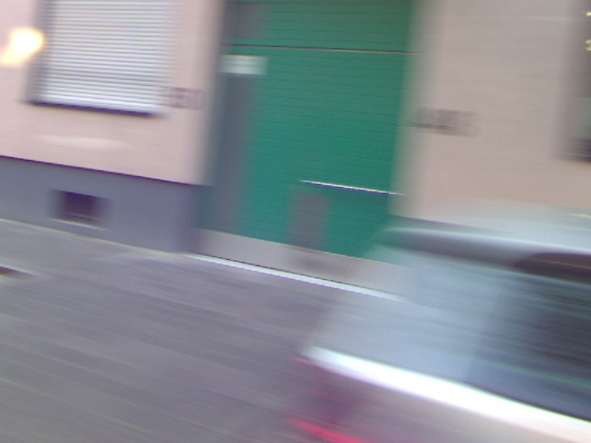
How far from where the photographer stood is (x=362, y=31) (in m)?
8.59

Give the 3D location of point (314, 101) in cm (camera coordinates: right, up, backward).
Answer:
(21, 132, -882)

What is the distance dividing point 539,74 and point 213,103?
3.61 m

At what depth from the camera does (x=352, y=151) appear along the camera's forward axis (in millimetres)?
8674

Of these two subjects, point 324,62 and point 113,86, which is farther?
point 113,86

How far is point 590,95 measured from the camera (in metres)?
7.72

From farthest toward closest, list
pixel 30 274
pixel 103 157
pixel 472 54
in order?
pixel 103 157 → pixel 472 54 → pixel 30 274

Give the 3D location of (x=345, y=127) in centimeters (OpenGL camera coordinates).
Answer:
(53, 102, -870)

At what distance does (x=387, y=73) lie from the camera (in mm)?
8530

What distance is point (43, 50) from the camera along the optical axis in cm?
994

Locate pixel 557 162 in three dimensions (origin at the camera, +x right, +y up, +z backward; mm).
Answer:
(2402, 557, -7685)

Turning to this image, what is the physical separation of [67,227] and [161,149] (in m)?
1.72

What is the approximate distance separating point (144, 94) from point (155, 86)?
0.18 meters

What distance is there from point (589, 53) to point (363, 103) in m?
2.21

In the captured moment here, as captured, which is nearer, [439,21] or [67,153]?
[439,21]

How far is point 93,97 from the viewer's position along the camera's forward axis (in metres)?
9.68

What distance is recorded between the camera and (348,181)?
28.6 feet

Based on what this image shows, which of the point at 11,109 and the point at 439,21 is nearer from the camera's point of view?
the point at 439,21

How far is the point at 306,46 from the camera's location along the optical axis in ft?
29.0

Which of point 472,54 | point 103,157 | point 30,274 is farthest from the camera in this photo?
point 103,157

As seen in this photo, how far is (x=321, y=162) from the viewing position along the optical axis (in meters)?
8.81

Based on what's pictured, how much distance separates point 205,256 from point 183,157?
1198mm

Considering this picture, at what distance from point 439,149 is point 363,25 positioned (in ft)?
5.33
